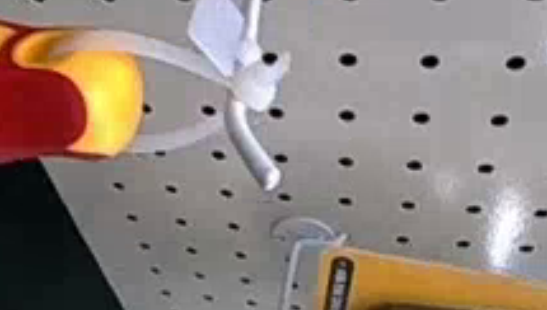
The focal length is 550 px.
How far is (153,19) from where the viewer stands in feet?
0.654

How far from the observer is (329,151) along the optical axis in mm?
243

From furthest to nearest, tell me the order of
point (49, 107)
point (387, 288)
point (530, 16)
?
1. point (387, 288)
2. point (530, 16)
3. point (49, 107)

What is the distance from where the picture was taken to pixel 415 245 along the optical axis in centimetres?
28.9

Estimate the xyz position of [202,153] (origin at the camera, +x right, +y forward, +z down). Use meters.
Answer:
(-0.033, 0.256, -0.001)

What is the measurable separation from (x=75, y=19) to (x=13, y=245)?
323mm

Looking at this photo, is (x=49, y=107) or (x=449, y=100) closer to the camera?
(x=49, y=107)

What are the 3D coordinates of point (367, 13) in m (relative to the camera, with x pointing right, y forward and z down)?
(0.032, 0.187, -0.049)

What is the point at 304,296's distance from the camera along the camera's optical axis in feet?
1.177

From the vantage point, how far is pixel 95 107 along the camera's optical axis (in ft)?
0.334

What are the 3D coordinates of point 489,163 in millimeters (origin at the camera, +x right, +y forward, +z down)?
(90, 237, 3)

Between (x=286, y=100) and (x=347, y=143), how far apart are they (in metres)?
0.035

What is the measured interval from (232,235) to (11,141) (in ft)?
0.677

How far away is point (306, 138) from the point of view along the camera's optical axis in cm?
24.0

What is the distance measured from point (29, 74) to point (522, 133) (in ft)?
0.616

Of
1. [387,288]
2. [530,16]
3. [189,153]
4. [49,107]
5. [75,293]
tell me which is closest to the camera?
[49,107]

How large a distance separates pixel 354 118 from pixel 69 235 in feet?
0.953

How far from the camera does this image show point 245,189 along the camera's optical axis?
0.273m

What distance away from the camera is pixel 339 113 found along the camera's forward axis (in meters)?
0.225

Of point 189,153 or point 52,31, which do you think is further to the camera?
point 189,153

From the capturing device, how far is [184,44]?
0.206 m

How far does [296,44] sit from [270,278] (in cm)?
17.7

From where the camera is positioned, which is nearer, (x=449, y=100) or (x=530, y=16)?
(x=530, y=16)
